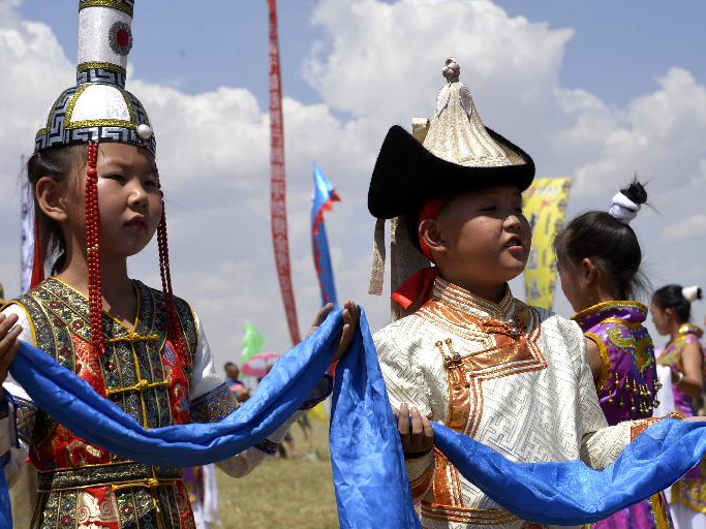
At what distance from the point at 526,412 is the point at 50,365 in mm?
1452

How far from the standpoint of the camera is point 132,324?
2860 mm

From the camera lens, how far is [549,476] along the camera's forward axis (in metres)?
2.99

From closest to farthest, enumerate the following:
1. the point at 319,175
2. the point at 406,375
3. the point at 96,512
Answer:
the point at 96,512, the point at 406,375, the point at 319,175

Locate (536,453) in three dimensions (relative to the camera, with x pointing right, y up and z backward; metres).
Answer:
(0.56, -0.58, -3.06)

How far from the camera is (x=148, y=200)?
284 cm

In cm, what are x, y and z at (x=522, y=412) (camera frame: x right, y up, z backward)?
(52, -46, -307)

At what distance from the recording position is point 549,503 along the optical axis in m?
2.85

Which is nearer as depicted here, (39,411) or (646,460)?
(39,411)

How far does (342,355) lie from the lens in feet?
9.44

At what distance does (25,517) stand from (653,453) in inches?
137

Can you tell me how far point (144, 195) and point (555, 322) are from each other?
4.74 ft

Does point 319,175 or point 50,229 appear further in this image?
point 319,175

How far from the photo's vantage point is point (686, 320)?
825cm

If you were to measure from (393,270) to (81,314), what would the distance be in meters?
1.23

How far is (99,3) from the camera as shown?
2978 mm

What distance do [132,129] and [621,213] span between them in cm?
258

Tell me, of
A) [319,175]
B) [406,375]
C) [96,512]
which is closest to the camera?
[96,512]

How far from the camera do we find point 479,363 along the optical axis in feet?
10.2

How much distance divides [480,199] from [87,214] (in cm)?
125

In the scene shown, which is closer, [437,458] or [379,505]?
[379,505]

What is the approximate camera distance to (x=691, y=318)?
8.29 m

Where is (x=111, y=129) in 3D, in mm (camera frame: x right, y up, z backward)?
(-699, 390, -2844)
